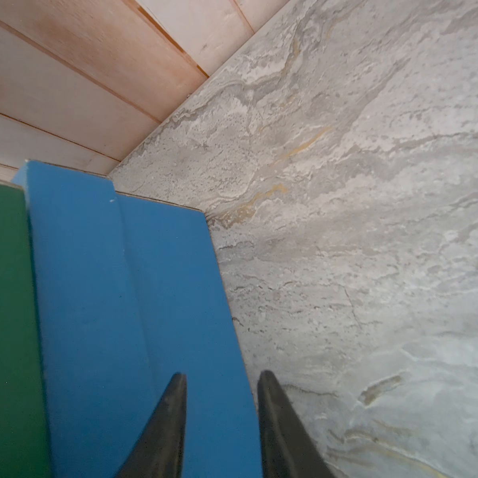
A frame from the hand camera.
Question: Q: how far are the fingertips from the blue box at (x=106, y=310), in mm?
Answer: 58 mm

